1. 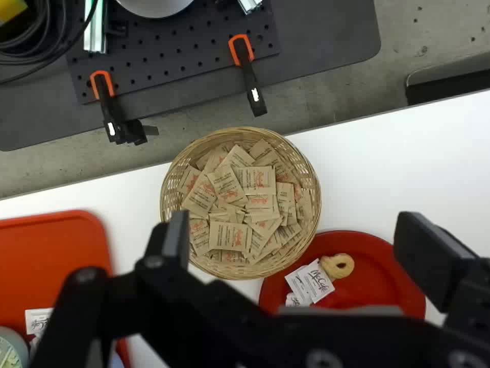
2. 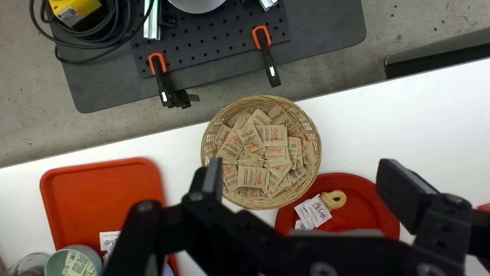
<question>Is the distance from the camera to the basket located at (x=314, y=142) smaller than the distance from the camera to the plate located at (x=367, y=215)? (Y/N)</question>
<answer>Y</answer>
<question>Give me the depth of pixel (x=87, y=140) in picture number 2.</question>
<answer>160.4 centimeters</answer>
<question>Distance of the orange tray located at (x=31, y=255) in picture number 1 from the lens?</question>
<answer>62.7 centimeters</answer>
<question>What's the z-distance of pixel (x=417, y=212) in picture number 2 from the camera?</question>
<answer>12.5 centimeters</answer>
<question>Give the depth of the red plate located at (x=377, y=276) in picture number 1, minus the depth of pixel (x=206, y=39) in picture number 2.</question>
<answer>9.1 centimeters</answer>
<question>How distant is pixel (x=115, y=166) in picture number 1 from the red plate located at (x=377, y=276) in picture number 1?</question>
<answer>117.2 centimeters</answer>
